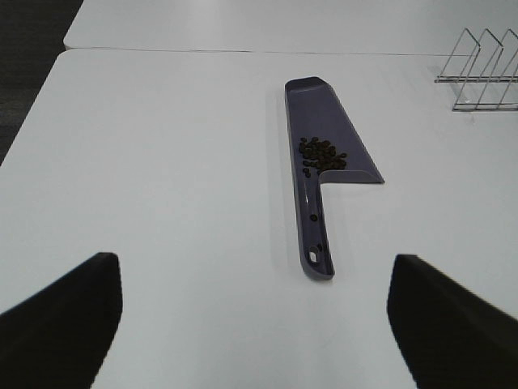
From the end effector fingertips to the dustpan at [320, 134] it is 17.5 in.
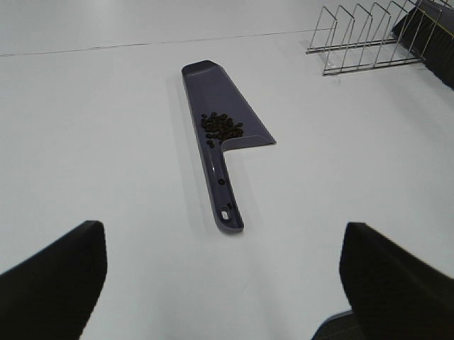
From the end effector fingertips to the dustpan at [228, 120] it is 16.7 in.
